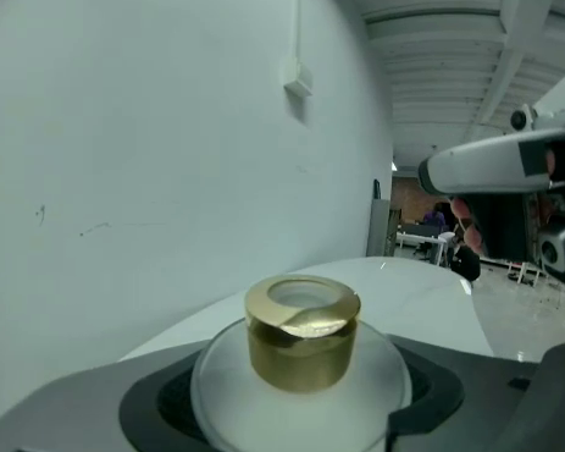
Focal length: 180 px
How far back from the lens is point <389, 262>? Looks like 70.3 cm.
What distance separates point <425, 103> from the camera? Somewhere near 201.9 cm.
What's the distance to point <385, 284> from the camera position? 47.8 cm.
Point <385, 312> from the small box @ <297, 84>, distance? I'd say 61.4 cm.
